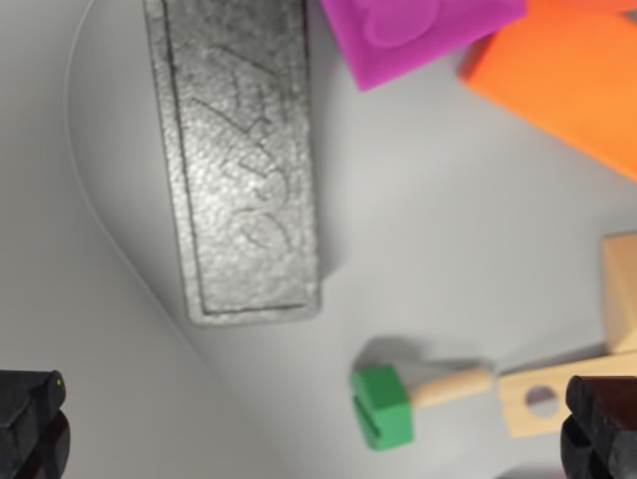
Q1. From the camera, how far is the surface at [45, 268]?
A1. Roughly 19.9 centimeters.

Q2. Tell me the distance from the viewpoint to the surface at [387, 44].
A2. Approximately 18.3 centimeters.

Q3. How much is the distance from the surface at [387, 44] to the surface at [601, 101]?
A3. approx 8.6 centimeters

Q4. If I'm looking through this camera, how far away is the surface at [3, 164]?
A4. Maybe 19.1 centimeters.

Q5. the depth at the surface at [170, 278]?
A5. 24.5 centimeters, roughly.

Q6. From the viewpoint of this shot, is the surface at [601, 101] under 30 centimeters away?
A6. yes

